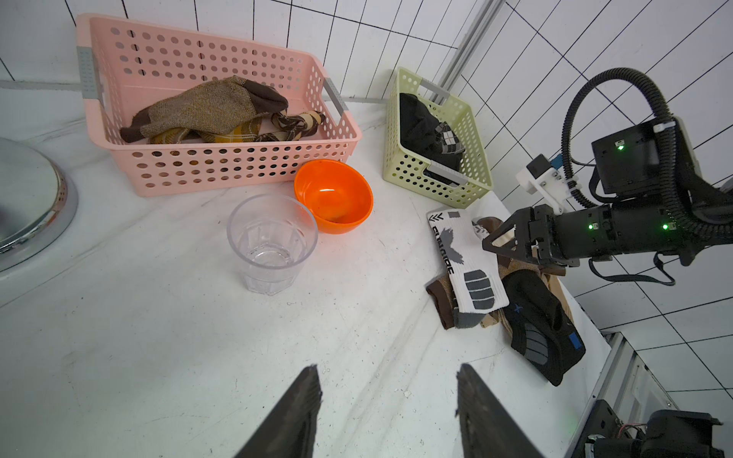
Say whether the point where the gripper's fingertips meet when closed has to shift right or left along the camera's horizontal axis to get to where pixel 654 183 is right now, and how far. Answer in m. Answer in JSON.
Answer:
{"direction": "right", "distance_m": 0.271}

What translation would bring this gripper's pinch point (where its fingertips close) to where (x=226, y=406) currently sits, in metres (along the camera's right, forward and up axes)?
(-0.143, 0.145, -0.104)

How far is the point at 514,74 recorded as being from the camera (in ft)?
2.039

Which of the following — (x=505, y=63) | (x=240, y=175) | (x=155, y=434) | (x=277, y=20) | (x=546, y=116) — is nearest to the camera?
(x=155, y=434)

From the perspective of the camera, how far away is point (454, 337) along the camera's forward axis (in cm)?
38.4

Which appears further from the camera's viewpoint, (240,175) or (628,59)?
(628,59)

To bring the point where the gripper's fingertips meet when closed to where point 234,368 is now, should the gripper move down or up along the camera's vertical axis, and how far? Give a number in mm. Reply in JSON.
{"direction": "down", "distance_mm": 79}

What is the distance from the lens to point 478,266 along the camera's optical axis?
426mm

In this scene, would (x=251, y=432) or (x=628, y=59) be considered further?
(x=628, y=59)

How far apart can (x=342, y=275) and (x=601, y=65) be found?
61.7 cm

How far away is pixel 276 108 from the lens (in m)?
0.351

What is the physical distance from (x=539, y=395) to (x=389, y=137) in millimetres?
475

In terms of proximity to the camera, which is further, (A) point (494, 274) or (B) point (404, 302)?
(A) point (494, 274)

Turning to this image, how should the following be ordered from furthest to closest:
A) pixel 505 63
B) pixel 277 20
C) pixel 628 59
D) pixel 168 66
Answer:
pixel 505 63, pixel 628 59, pixel 277 20, pixel 168 66

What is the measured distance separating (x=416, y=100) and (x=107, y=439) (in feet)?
1.860

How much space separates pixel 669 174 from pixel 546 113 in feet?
1.363

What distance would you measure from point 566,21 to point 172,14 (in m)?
0.702

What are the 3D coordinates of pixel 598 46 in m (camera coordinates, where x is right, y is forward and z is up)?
(0.424, 0.496, 0.333)

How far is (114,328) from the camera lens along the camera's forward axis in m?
0.234

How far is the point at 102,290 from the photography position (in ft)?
0.798

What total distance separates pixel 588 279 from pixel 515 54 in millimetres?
521

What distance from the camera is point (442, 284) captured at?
0.405 m

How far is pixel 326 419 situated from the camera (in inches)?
10.55

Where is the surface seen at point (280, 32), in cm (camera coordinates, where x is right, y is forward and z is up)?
(-17.2, 44.5, 32.0)

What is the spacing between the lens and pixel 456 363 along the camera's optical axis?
1.191ft

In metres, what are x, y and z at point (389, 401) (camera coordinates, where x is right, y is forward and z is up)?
(0.013, 0.303, -0.189)

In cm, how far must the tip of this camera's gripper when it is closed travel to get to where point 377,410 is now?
24.3
